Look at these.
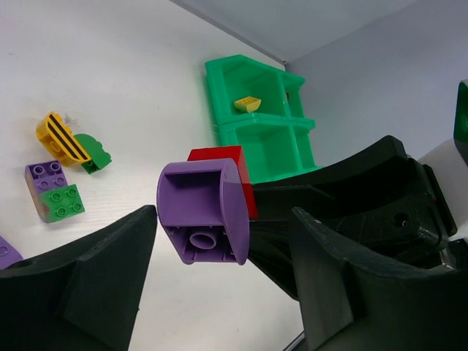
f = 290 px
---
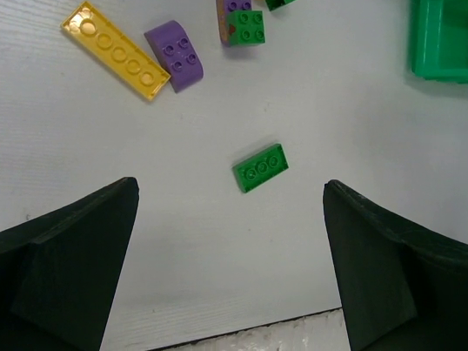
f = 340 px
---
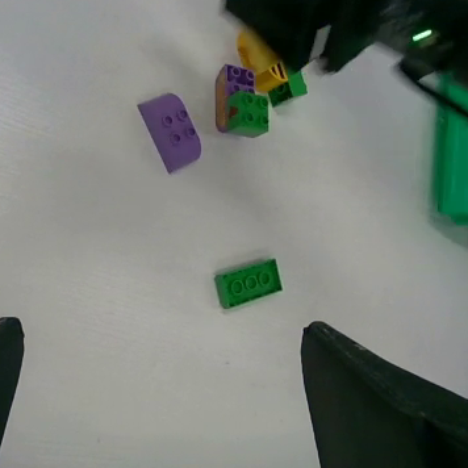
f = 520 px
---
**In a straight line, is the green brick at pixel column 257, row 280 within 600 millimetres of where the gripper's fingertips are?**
Yep

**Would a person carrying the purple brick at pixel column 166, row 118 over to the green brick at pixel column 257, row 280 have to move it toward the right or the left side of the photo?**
right

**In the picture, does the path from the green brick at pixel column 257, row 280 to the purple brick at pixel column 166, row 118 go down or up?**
up

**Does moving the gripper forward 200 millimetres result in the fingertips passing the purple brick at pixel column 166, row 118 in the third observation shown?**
Nope

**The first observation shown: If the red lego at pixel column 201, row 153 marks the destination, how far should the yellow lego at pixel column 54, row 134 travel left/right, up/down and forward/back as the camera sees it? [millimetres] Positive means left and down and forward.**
(-168, 32, -134)

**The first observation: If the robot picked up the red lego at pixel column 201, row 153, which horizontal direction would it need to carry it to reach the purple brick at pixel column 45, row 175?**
left

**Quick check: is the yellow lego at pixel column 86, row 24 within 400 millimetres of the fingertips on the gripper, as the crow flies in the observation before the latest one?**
Yep

